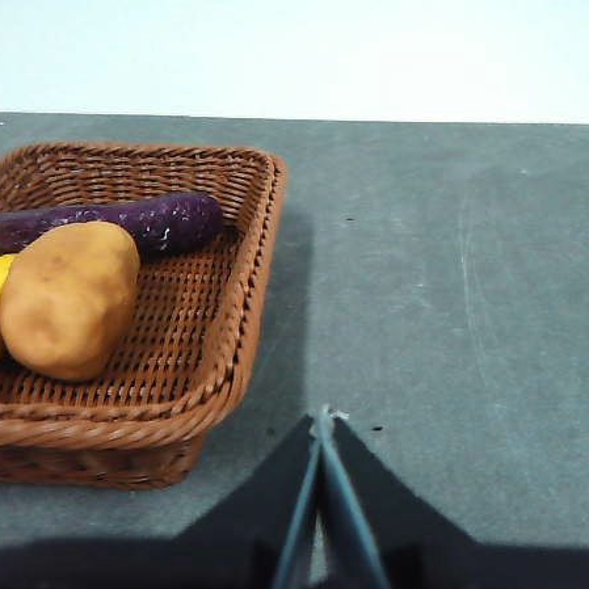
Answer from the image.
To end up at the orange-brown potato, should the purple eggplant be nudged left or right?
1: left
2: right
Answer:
1
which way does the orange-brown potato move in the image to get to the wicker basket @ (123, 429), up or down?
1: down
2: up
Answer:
1
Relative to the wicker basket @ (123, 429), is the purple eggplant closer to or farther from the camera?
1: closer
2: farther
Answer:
2
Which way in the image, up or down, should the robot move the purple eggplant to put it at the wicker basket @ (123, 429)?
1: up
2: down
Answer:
2
